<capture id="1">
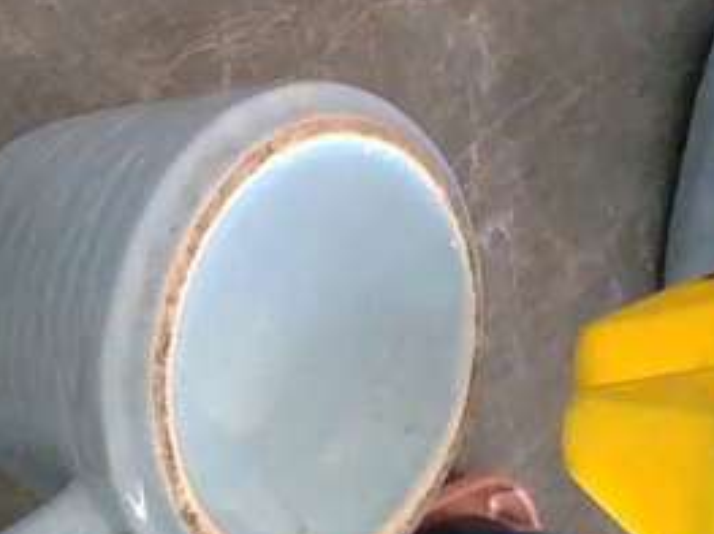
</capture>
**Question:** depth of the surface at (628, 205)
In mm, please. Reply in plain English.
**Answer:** Relative to the camera, the surface at (628, 205) sits at a depth of 461 mm.

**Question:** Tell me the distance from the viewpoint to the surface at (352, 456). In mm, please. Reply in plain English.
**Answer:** Looking through the camera, the surface at (352, 456) is about 216 mm away.

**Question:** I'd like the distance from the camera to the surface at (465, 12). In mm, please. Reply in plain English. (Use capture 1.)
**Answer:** The camera depth at the surface at (465, 12) is 368 mm.

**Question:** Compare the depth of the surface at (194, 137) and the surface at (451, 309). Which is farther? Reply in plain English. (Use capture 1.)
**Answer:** Between the surface at (451, 309) and the surface at (194, 137), the one that lies farther from the camera is the surface at (451, 309).

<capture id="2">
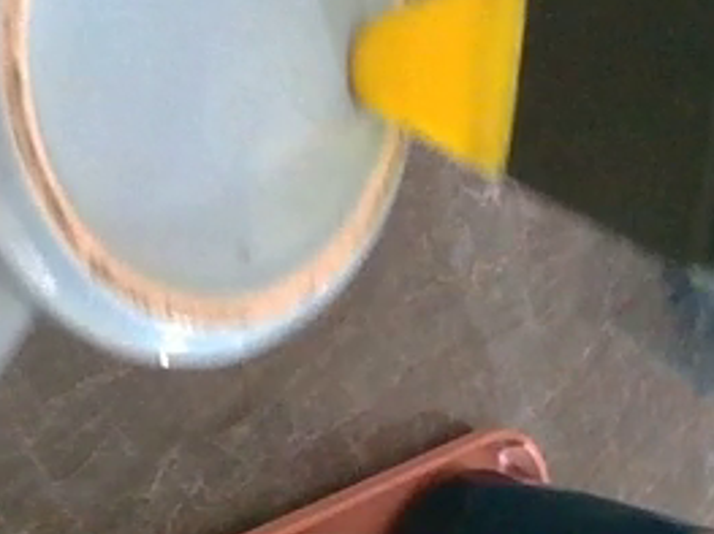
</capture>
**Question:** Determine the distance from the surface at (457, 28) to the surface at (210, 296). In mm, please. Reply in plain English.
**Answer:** The Euclidean distance from the surface at (457, 28) to the surface at (210, 296) measures 61 mm.

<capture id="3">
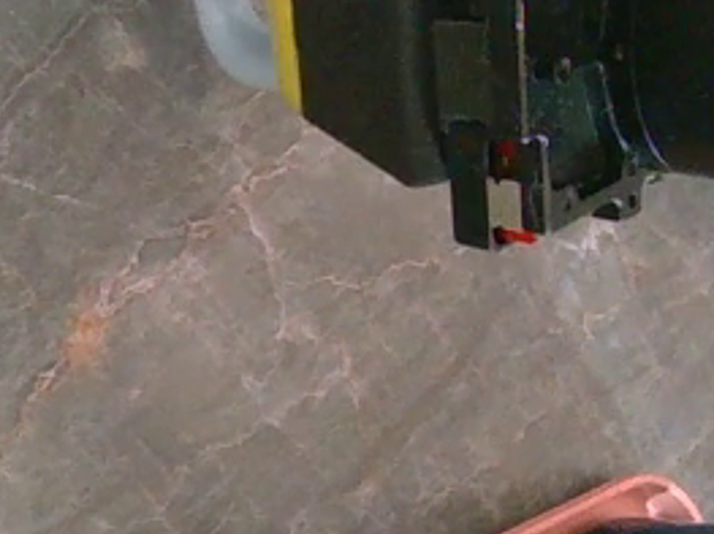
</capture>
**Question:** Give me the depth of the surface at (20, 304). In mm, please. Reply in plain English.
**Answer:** The camera is separated from the surface at (20, 304) by 254 mm.

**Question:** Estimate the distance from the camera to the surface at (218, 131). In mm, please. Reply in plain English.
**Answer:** In this image, the depth of the surface at (218, 131) is roughly 297 mm.

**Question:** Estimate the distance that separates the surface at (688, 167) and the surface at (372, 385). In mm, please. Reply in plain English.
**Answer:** Between the surface at (688, 167) and the surface at (372, 385), the distance is 153 mm.

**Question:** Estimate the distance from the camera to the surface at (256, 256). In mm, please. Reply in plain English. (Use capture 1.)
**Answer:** The range from the camera to the surface at (256, 256) is 190 mm.

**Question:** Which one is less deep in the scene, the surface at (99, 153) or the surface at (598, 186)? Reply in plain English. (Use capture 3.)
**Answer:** Of the surface at (99, 153) and the surface at (598, 186), the camera is closer to the surface at (598, 186).

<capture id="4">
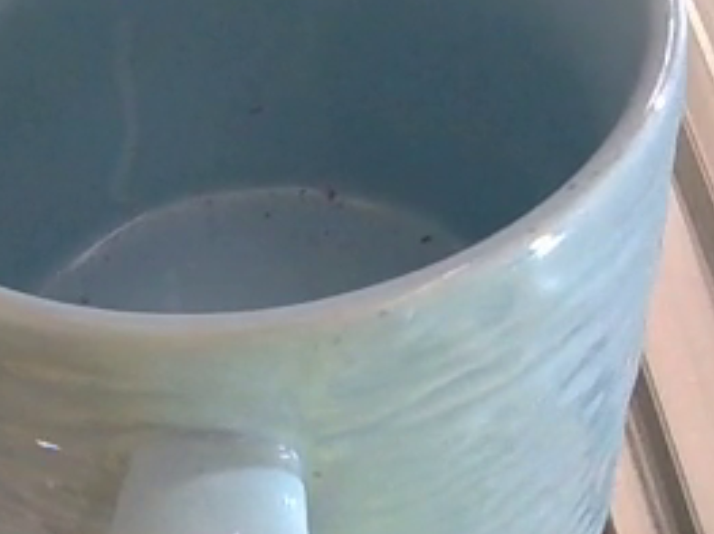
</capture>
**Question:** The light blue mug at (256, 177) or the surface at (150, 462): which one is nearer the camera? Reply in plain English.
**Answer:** Comparing how far the light blue mug at (256, 177) and the surface at (150, 462) are from the camera, the nearer is the surface at (150, 462).

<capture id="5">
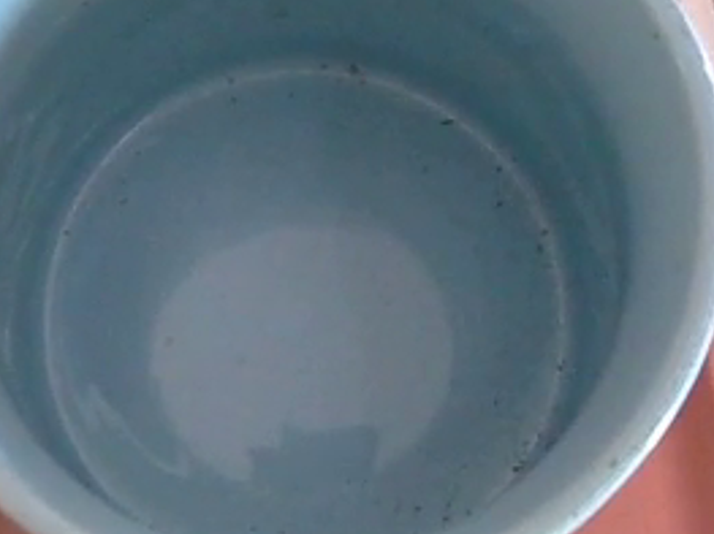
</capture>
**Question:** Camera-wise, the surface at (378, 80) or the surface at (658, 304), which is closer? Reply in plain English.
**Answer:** Of the surface at (378, 80) and the surface at (658, 304), the shallower in depth is the surface at (658, 304).

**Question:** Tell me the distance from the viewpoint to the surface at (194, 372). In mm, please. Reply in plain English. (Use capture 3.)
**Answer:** In camera coordinates, the surface at (194, 372) has a depth of 285 mm.

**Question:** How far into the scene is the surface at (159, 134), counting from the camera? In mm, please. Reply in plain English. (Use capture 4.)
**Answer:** The image puts the surface at (159, 134) at a depth of 159 mm.

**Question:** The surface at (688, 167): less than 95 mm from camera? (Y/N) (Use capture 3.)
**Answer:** N

